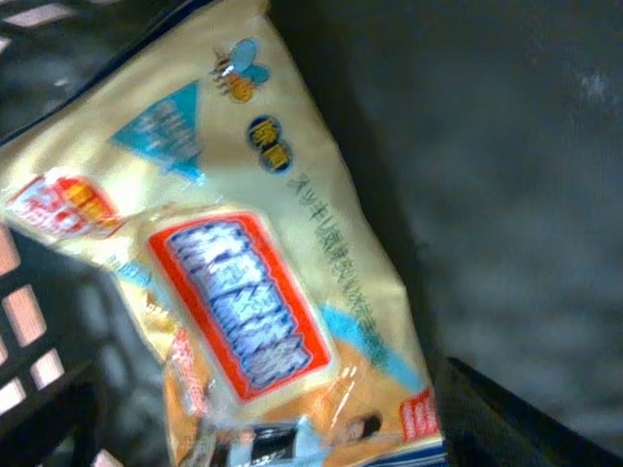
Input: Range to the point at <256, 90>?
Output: 0.129 metres
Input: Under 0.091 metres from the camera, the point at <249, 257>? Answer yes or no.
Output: No
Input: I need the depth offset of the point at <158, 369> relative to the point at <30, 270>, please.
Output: 0.033 metres
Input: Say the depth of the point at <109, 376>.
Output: 0.216 metres
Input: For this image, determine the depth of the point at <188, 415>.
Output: 0.177 metres
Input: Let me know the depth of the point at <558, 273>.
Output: 0.179 metres
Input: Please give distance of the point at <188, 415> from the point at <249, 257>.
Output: 0.084 metres
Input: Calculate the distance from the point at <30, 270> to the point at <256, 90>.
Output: 0.140 metres
